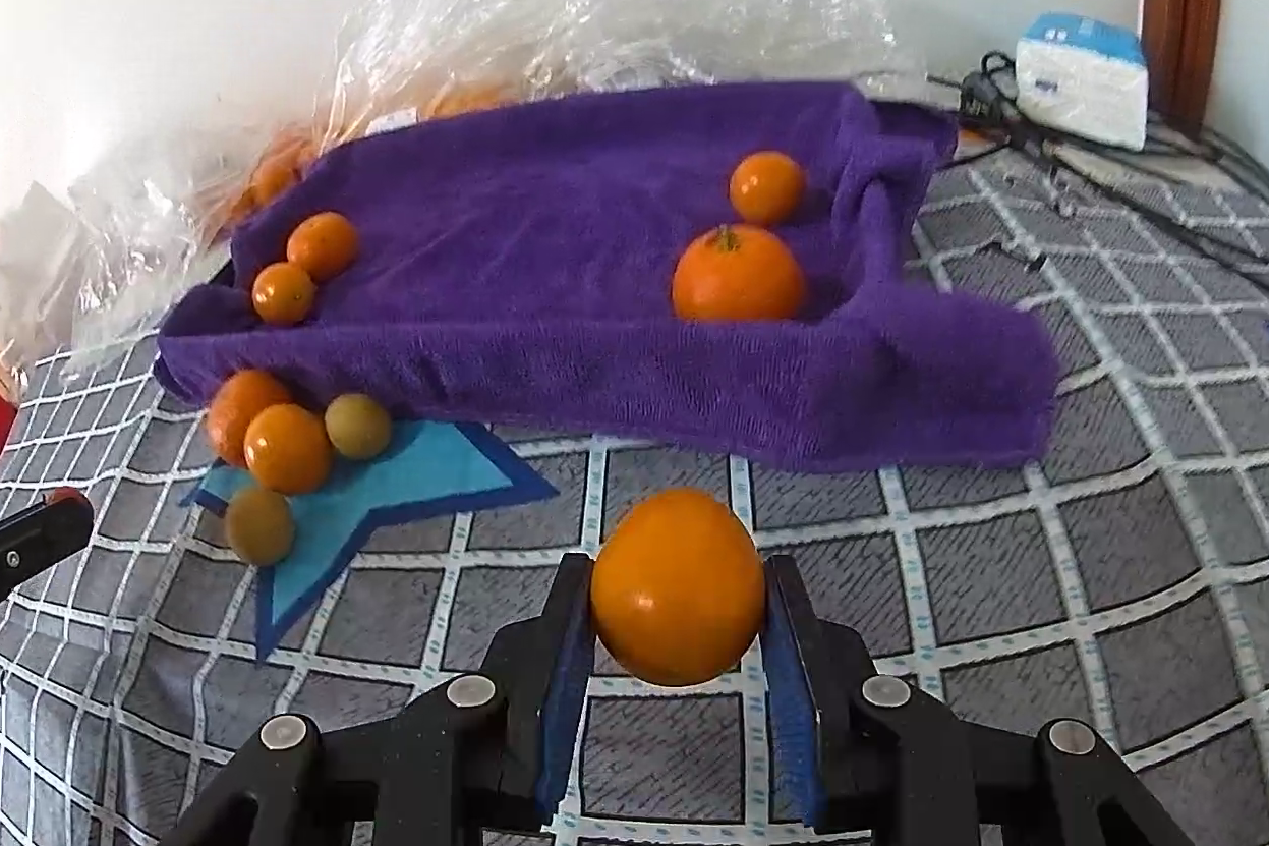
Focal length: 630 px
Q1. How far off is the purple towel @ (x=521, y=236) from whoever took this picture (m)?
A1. It's 0.279 m away.

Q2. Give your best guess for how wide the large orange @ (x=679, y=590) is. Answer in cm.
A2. I'd put it at 3.0 cm.

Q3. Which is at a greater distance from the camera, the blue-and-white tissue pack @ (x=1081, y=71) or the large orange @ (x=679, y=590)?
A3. The more distant is the blue-and-white tissue pack.

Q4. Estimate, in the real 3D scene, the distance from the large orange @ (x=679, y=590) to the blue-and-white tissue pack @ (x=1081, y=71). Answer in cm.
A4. ~37.9 cm

